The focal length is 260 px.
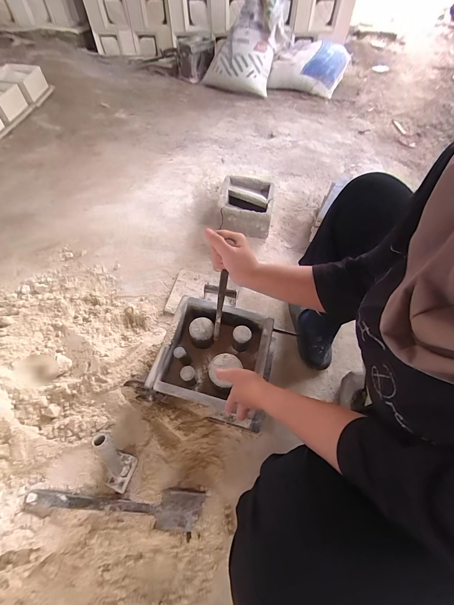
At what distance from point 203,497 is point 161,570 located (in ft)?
0.439

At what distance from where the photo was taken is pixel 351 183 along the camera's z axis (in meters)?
0.524

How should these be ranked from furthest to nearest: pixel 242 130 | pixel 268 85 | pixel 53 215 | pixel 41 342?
pixel 268 85 > pixel 242 130 > pixel 53 215 > pixel 41 342

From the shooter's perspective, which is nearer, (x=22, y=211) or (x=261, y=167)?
(x=22, y=211)

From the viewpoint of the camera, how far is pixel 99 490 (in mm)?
506

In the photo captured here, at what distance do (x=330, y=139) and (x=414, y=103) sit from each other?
89.7 centimetres

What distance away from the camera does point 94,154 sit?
1.219 meters

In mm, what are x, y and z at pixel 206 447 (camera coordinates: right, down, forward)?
(-48, 333, 605)

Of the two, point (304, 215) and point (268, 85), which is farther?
point (268, 85)

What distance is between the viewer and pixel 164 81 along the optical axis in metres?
1.932

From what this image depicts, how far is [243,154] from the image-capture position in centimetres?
129.6

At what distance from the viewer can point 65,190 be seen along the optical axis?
1072mm

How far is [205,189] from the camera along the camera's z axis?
3.624 ft

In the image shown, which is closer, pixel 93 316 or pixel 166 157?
pixel 93 316

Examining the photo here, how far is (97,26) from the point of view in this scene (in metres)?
1.939

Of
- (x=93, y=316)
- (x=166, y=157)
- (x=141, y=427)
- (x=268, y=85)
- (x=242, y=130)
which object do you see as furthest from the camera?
(x=268, y=85)

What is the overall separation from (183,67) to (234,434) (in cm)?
246.4

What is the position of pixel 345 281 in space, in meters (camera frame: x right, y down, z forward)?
(0.200, -0.035, 0.444)

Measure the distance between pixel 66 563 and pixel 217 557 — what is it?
10.59 inches

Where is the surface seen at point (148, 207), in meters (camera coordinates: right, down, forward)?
(-0.305, -0.370, 1.028)

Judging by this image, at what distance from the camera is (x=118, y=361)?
650 millimetres

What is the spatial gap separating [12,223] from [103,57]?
181.1 centimetres

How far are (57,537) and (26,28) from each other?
270.0cm
